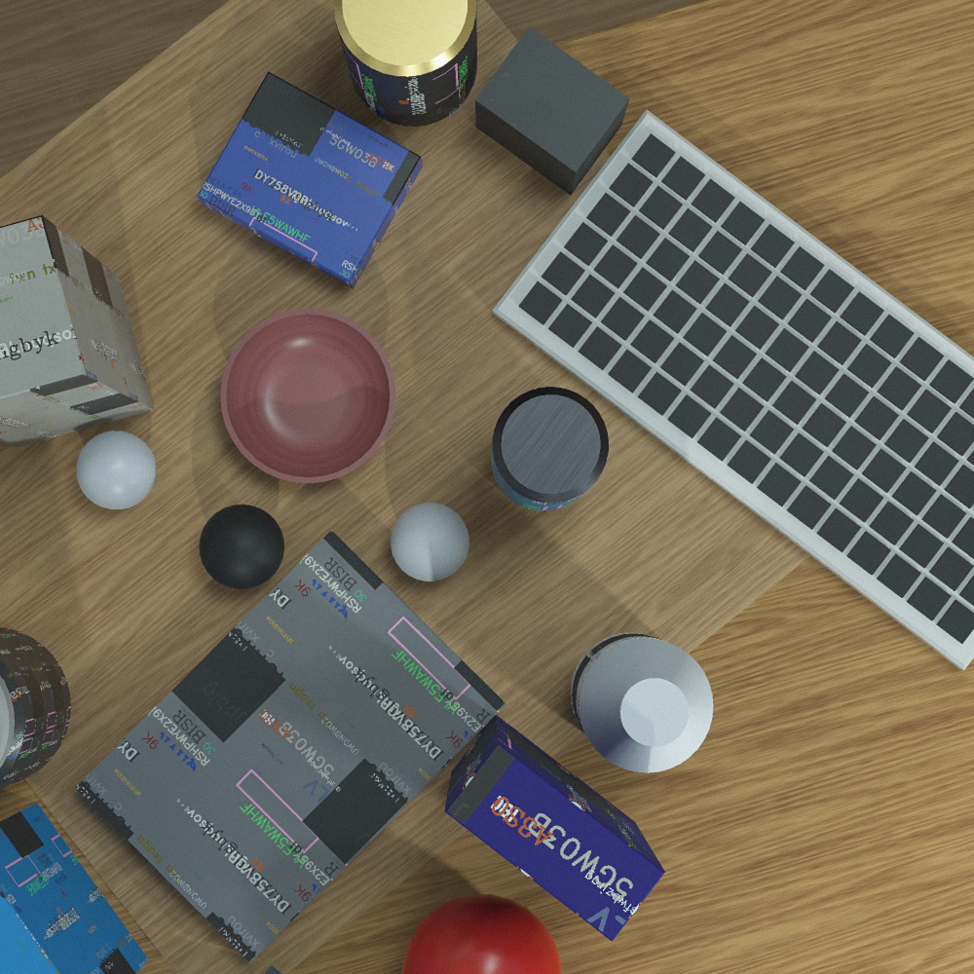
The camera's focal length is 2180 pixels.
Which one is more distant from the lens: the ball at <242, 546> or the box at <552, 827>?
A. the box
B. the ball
B

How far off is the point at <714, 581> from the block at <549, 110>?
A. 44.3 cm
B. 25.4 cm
B

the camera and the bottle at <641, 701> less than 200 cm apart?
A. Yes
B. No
A

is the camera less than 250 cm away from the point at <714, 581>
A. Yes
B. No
A

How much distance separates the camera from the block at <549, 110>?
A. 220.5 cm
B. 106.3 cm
B

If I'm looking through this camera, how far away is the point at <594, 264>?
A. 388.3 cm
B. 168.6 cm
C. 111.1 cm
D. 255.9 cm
C

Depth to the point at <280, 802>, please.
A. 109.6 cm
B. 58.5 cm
A

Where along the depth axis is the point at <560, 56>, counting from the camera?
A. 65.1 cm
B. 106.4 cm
B

